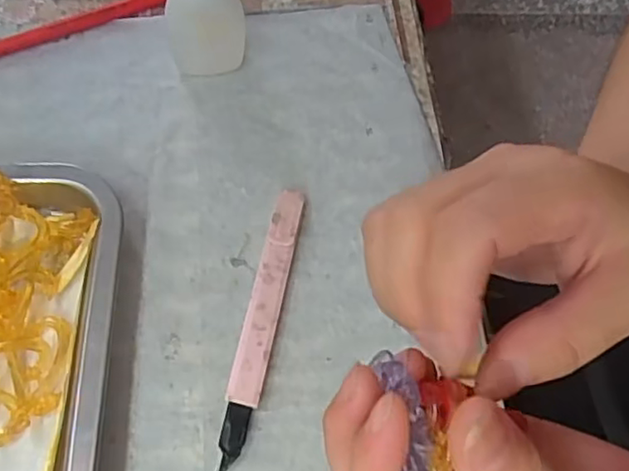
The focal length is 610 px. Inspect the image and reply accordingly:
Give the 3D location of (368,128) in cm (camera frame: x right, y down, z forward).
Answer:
(3.1, -6.3, 35.2)

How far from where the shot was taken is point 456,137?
1.350 meters

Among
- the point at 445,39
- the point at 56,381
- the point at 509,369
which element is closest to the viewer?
the point at 509,369

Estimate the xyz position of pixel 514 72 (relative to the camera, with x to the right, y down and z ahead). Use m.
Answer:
(0.469, -0.385, 1.438)

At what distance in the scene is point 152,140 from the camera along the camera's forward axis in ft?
1.106

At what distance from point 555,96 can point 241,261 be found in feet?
4.213

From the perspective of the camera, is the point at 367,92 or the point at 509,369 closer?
the point at 509,369

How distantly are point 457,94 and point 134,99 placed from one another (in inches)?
45.98

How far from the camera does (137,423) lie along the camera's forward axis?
27.4 centimetres

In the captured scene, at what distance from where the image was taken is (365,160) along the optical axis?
13.58 inches

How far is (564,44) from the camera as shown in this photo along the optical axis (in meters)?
1.481

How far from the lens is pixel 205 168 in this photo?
33.1 centimetres

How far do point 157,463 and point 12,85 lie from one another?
23.4cm

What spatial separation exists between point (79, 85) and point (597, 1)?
5.160 feet

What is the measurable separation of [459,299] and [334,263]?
161 mm

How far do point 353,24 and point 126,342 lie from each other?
0.793ft

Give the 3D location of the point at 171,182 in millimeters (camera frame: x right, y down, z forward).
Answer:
(-79, -29, 327)

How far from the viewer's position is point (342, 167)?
0.342 metres

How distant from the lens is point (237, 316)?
29.8 centimetres

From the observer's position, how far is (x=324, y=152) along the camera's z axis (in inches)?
13.56

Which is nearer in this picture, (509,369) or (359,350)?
(509,369)

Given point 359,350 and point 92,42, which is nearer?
point 359,350

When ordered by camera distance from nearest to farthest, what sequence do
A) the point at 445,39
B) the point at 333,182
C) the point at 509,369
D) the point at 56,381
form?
1. the point at 509,369
2. the point at 56,381
3. the point at 333,182
4. the point at 445,39
